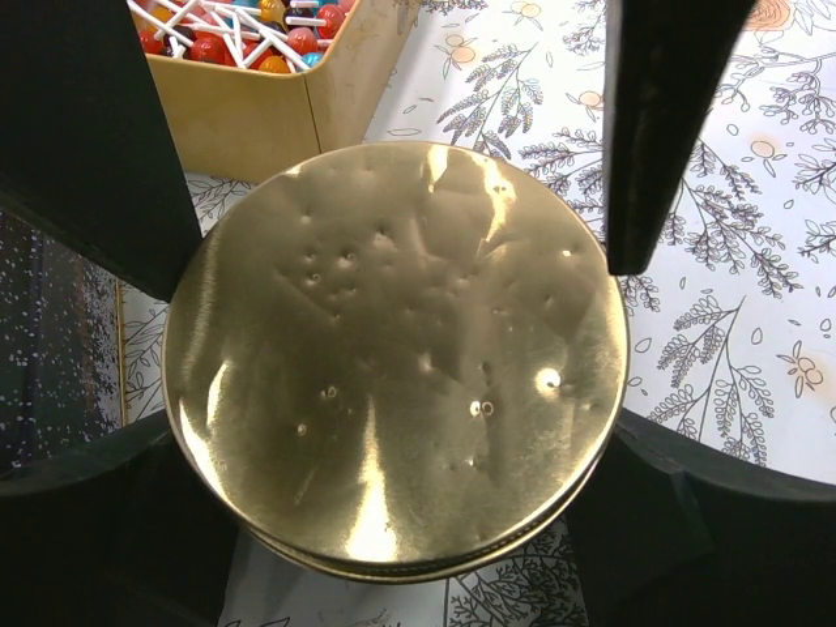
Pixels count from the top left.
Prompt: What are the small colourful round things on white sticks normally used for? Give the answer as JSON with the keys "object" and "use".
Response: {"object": "lollipops", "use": "eating as a sweet treat"}

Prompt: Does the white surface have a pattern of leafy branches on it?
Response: Yes, it does.

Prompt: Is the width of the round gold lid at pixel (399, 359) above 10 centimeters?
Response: no

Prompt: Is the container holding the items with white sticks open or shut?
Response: The container is open at the top.

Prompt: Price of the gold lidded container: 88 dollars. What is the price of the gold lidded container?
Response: The gold lidded container costs 88 dollars.

